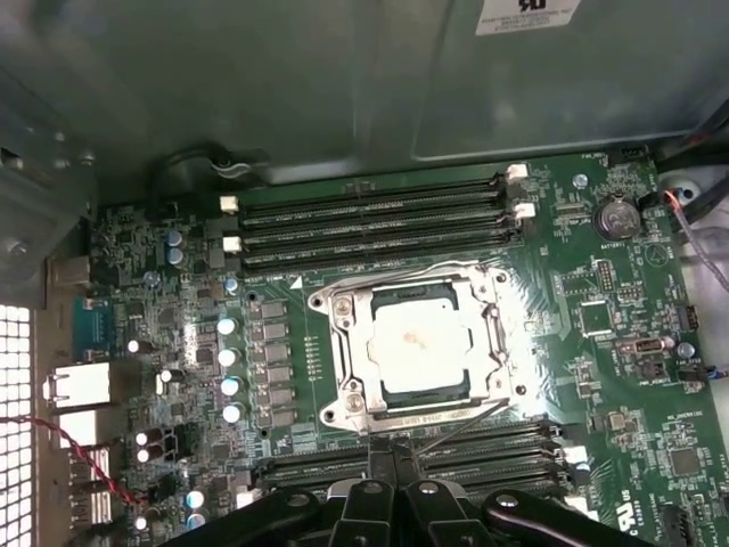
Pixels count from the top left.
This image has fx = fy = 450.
[INFO] the cpu @ (418, 345) behind the surface at (1, 269) (depth) (m): 0.054
[INFO] the surface at (701, 238) behind the closed cover @ (343, 354) (depth) (m): 0.035
[INFO] depth reading for the surface at (404, 238) (m): 0.231
[INFO] estimated 3D distance, the closed cover @ (343, 354) to the surface at (701, 238) (m): 0.214
[INFO] the surface at (450, 345) distance from viewpoint (m): 0.217
[INFO] lens-to-surface at (538, 305) distance (m): 0.228
[INFO] the surface at (705, 138) distance from lens (m): 0.217
